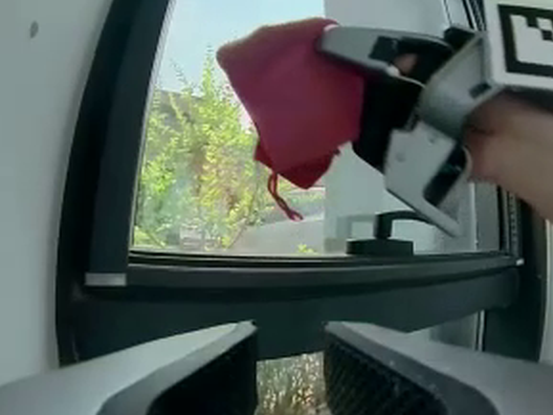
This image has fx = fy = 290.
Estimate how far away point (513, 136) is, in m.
0.148
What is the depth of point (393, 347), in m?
0.081
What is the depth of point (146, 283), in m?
0.210
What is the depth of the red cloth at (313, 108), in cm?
22.3
